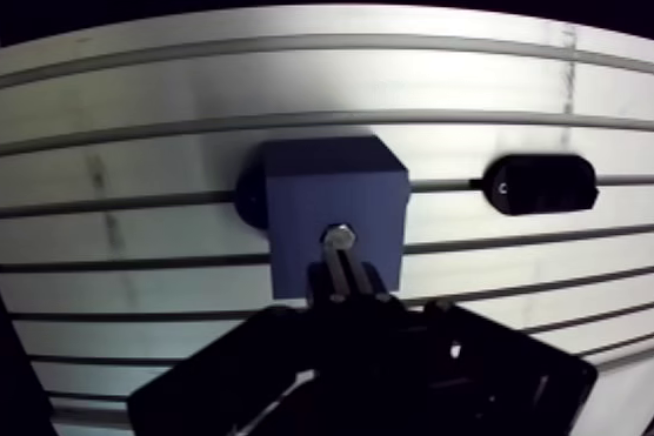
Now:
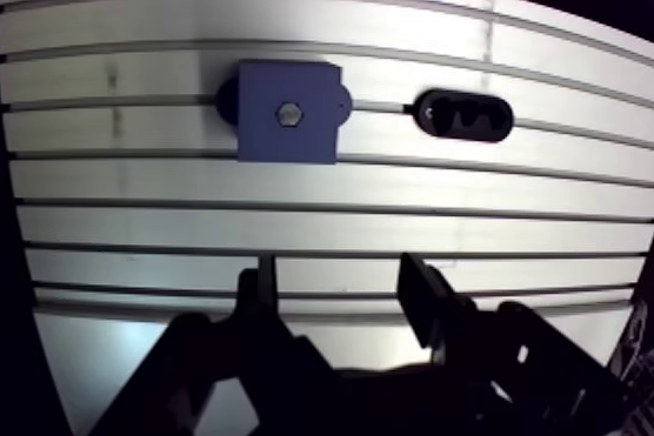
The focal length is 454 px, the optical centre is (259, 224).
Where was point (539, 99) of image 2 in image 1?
[622, 149]
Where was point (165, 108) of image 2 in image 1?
[170, 210]
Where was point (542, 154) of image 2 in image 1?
[622, 211]
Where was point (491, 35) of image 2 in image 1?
[573, 80]
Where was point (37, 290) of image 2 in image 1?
[52, 400]
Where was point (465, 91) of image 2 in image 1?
[543, 153]
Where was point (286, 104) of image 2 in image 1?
[334, 227]
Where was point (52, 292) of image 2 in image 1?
[69, 401]
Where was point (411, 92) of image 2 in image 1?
[479, 162]
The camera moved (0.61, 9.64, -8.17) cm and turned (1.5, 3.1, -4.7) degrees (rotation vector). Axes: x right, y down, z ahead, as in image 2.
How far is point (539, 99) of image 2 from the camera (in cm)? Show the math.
Match in image 1: (622, 149)
Lens distortion: too large to triangulate
Depth ~ 37.9 cm
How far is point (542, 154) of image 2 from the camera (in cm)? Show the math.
Match in image 1: (622, 211)
Lens distortion: too large to triangulate
Depth ~ 40.4 cm
